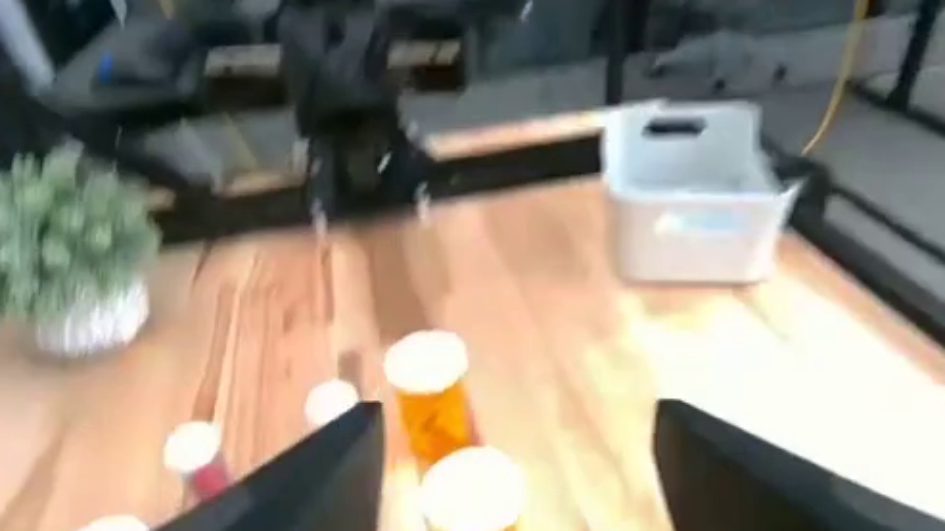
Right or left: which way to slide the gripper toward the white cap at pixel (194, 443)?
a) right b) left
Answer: b)
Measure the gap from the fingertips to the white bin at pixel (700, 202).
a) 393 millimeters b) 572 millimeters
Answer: a)
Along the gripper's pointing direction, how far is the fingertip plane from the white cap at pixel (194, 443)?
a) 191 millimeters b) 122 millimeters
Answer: a)
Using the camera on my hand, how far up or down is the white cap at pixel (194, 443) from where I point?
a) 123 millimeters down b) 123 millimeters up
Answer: a)
